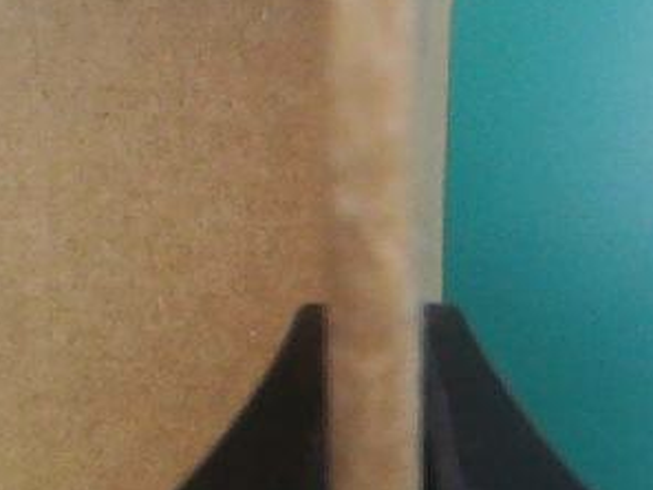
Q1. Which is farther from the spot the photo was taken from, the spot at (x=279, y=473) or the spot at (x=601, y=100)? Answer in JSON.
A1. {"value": "spot at (x=601, y=100)"}

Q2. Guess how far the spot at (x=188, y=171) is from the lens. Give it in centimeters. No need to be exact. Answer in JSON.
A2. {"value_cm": 16}

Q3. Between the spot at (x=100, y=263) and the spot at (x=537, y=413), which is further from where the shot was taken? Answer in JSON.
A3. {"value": "spot at (x=537, y=413)"}

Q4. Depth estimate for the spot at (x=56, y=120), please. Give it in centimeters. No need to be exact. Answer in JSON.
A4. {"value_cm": 16}

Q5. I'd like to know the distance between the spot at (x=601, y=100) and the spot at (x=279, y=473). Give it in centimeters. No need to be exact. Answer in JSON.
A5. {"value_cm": 33}

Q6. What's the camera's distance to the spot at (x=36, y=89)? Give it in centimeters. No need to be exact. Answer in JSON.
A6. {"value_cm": 16}

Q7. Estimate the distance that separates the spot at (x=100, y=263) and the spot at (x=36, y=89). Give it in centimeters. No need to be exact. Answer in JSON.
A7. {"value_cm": 3}

